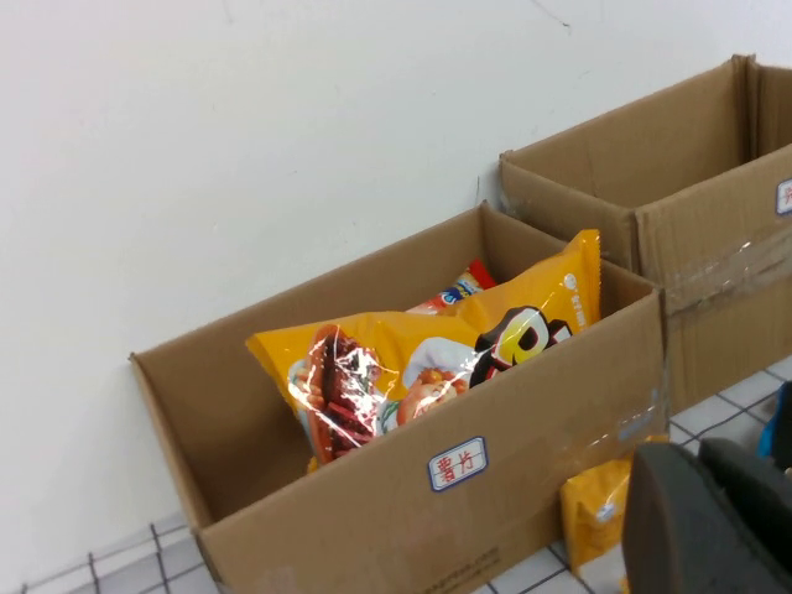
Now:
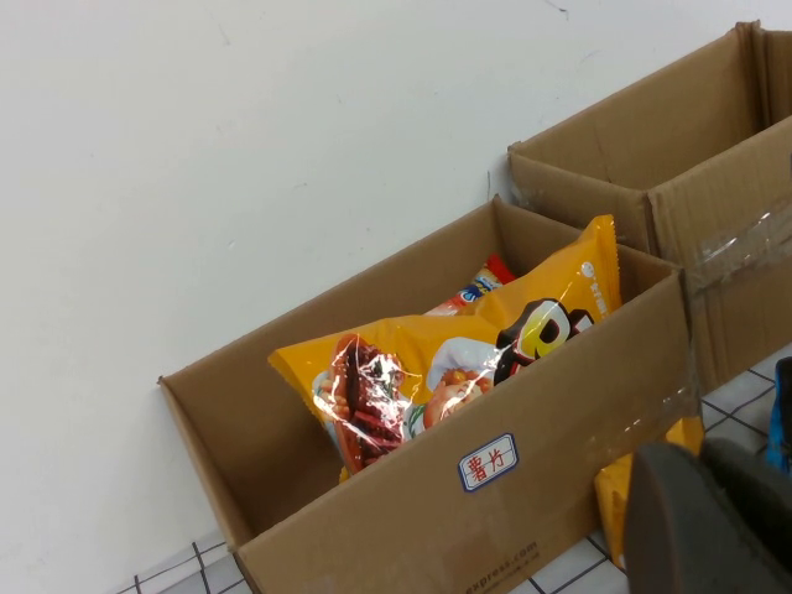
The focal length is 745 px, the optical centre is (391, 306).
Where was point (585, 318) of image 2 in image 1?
[564, 329]
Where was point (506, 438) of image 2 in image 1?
[477, 441]
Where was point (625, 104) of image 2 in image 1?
[618, 123]
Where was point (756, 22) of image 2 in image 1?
[752, 56]
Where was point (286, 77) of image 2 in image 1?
[286, 63]
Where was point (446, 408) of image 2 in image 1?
[420, 407]
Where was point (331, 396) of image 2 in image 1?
[306, 385]
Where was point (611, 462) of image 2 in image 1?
[578, 473]
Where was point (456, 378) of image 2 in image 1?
[432, 377]
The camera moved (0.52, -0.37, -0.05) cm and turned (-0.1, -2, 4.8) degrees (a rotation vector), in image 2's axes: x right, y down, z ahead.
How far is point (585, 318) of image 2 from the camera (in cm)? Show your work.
Match in image 1: (564, 329)
Lens distortion: small
With the camera's turn undone = (564, 329) rotated by (0.1, 2, -4.8) degrees = (593, 312)
Shift in x = 593 − 585 = 8 px, too small to triangulate
Depth by eye ≈ 47.0 cm
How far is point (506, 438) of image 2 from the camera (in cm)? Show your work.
Match in image 1: (477, 441)
Lens distortion: small
With the camera's turn undone = (477, 441) rotated by (0.1, 2, -4.8) degrees = (514, 432)
Shift in x = 514 − 506 = 8 px, too small to triangulate
Depth by eye ≈ 43.2 cm
